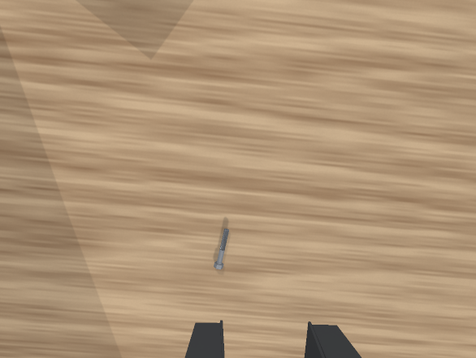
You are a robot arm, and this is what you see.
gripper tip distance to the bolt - 4.1 in.
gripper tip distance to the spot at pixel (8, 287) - 6.7 in.
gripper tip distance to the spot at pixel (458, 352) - 7.7 in.
